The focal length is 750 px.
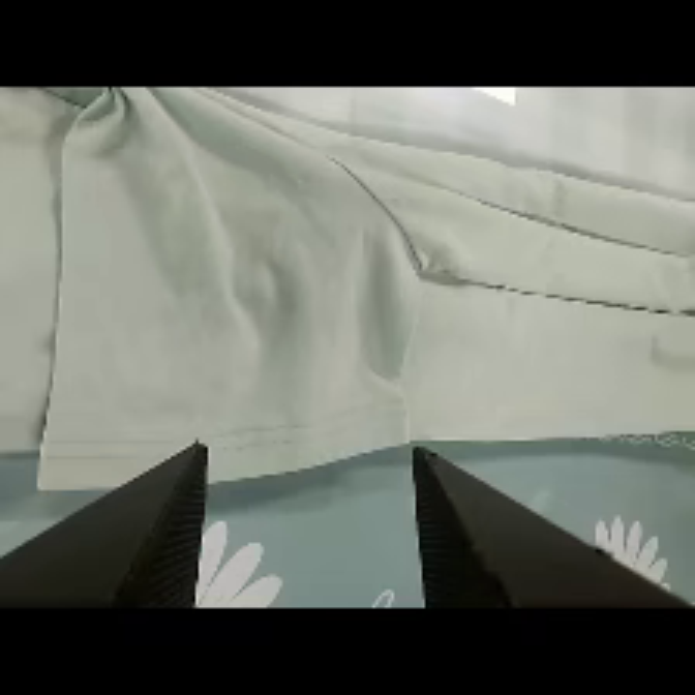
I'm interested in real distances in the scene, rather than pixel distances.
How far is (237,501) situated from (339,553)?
2.49 inches

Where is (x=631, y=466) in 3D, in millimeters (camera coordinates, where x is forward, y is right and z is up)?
(500, 206, -72)

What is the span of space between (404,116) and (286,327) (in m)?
0.143

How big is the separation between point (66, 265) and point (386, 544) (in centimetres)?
20.7

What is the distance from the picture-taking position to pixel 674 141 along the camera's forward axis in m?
0.557

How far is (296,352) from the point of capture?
361mm

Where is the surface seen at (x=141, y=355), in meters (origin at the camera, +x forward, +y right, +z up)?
(0.317, -0.078, 0.002)

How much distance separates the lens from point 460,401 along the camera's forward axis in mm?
418

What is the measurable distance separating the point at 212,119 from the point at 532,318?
0.226m

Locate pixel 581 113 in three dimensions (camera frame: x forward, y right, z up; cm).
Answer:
(49.8, 17.2, 16.5)

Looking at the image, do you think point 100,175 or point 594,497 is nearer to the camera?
point 100,175

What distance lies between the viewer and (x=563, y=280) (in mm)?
473

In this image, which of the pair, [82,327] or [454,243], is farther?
[454,243]

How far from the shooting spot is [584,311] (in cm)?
48.2

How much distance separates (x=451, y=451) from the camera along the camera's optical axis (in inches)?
16.20

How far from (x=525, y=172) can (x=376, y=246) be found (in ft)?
0.434

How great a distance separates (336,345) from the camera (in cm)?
37.4

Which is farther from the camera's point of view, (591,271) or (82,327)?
(591,271)

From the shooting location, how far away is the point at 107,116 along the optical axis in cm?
31.5

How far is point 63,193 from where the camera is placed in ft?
0.994

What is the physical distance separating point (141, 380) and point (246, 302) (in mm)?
63
